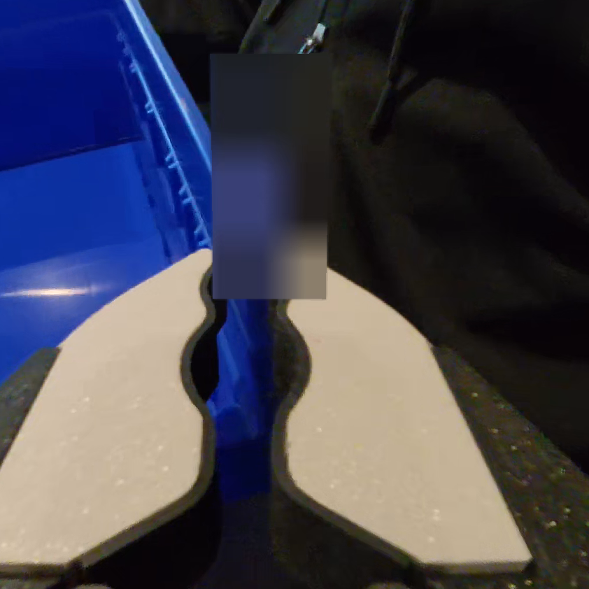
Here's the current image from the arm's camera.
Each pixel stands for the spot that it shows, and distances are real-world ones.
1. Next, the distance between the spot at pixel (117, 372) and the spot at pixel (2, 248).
24.1 centimeters
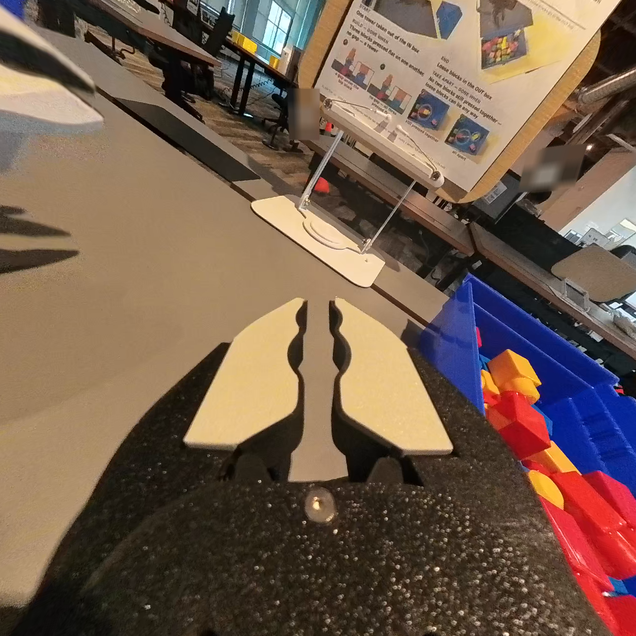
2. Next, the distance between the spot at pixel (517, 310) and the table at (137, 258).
41.8 centimeters
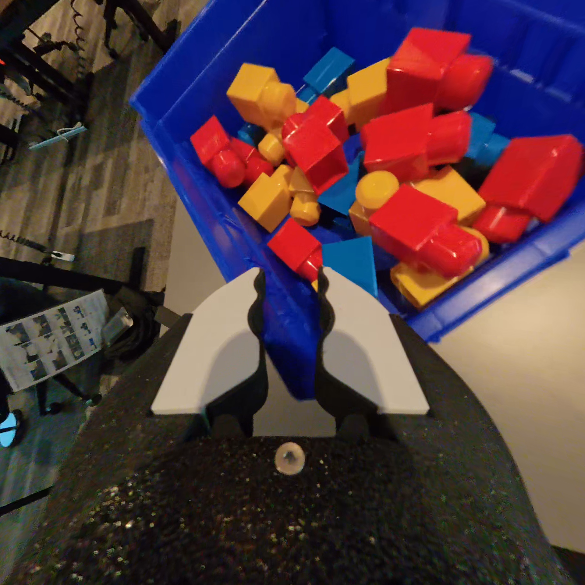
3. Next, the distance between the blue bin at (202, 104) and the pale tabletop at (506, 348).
32.0 centimeters
